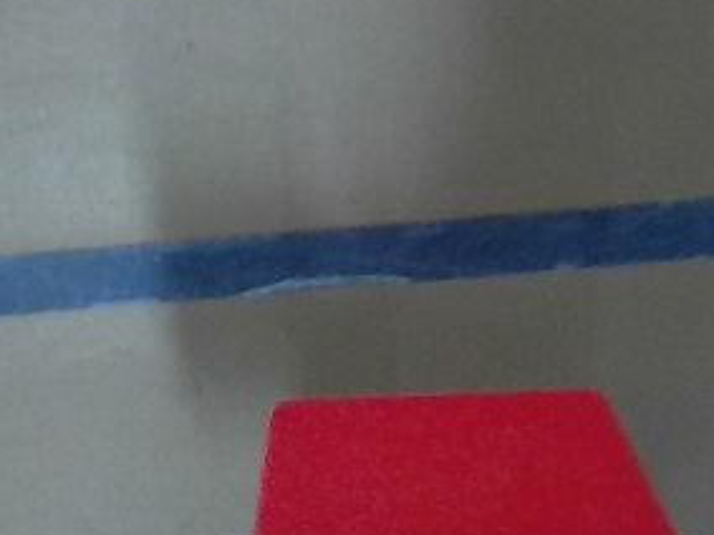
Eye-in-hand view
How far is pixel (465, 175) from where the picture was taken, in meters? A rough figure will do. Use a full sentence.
The range from the camera to pixel (465, 175) is 0.19 m.
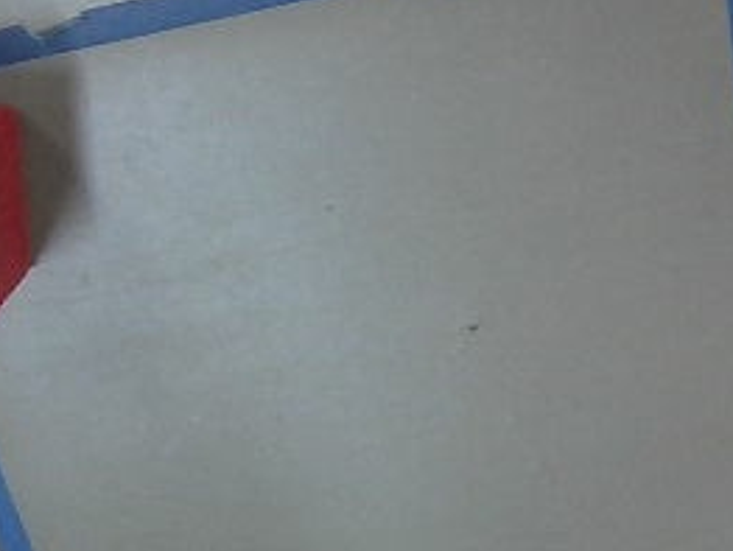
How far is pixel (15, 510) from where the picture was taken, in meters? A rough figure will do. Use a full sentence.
The range from the camera to pixel (15, 510) is 0.42 m.
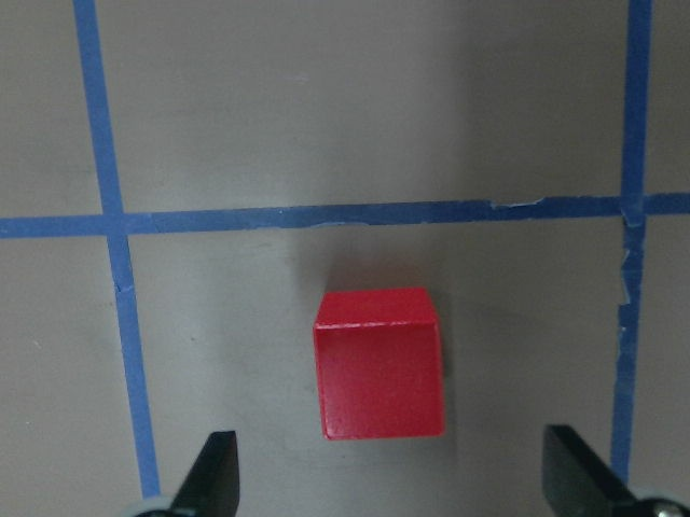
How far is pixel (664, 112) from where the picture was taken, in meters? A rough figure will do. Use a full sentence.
The range from the camera to pixel (664, 112) is 0.21 m.
